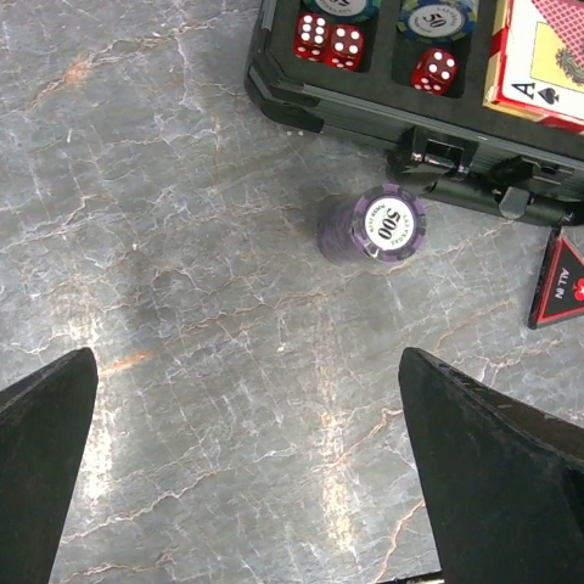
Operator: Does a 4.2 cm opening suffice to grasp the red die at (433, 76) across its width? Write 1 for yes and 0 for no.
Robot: 1
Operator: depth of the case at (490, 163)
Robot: From the viewpoint of this photo, the case at (490, 163) is 29.4 cm away.
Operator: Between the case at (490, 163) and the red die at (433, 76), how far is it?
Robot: The red die at (433, 76) and the case at (490, 163) sit about 6.1 cm from each other.
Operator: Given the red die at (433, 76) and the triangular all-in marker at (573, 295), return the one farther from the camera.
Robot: Depth comparison of the red die at (433, 76) and the triangular all-in marker at (573, 295): the farther is the triangular all-in marker.
